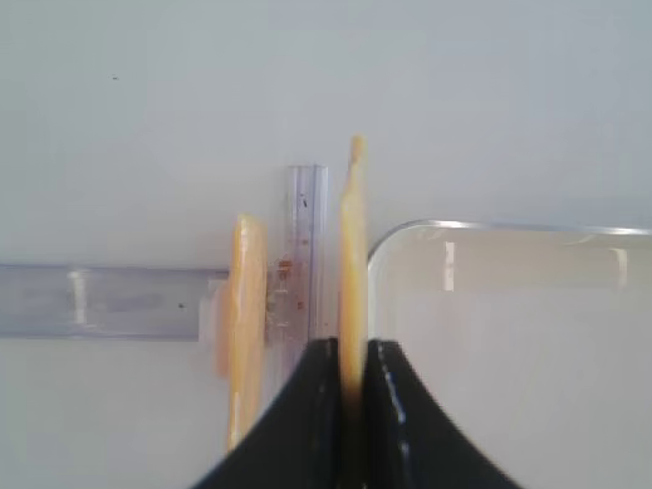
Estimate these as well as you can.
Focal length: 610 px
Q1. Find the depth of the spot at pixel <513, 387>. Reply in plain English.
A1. The spot at pixel <513, 387> appears at a camera distance of 30.5 centimeters.

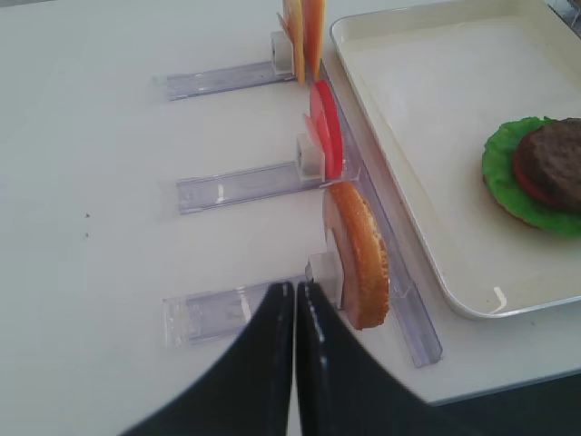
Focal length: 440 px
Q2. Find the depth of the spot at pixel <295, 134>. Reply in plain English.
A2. The spot at pixel <295, 134> appears at a camera distance of 43.6 centimeters.

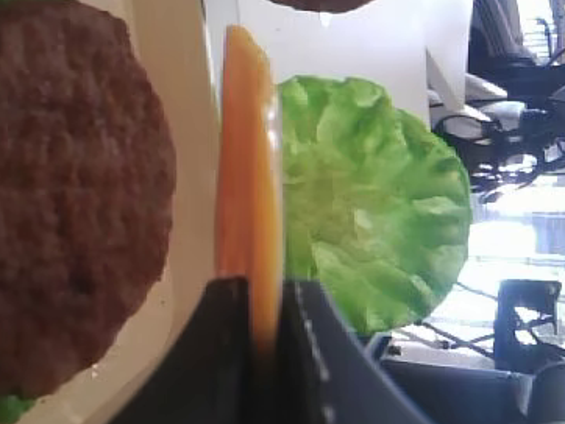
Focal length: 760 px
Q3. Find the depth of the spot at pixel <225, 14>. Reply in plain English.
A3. The spot at pixel <225, 14> appears at a camera distance of 28.2 centimeters.

